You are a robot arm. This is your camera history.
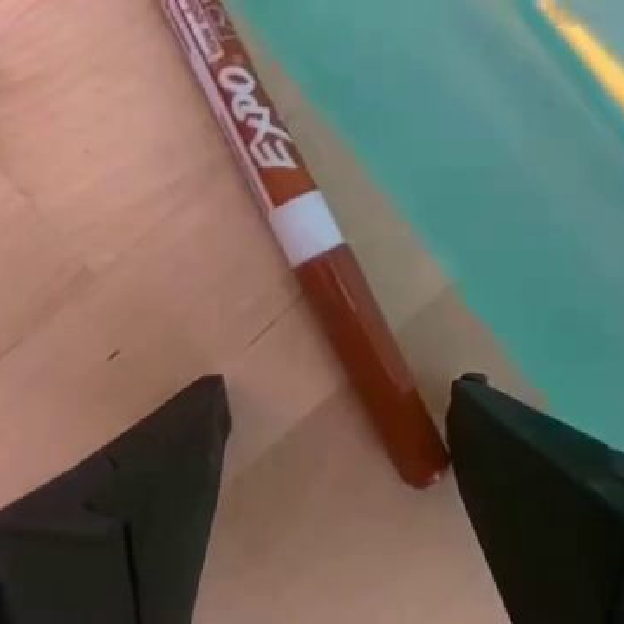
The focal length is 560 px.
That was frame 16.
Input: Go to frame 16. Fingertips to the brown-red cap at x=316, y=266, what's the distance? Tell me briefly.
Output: approx 2.7 centimetres
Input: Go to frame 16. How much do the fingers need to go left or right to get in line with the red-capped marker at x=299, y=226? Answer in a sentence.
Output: I'd say 0.5 centimetres left.
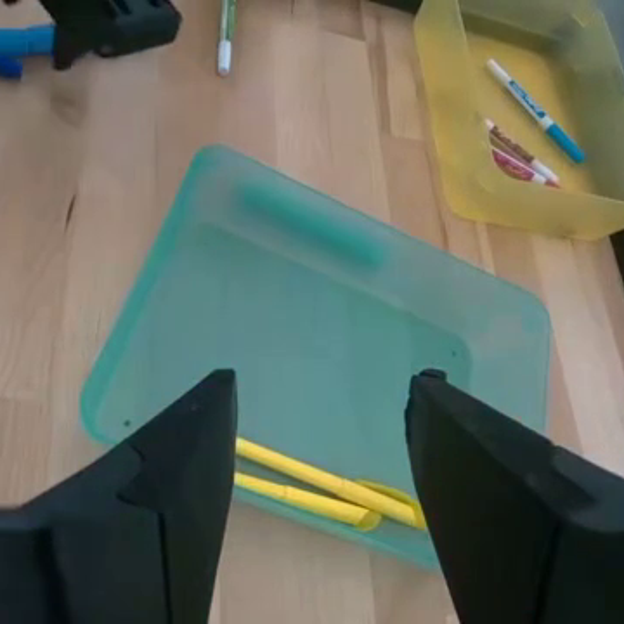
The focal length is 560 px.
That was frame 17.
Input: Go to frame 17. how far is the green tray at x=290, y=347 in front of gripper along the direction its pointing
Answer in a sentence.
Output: It's 24.4 centimetres.
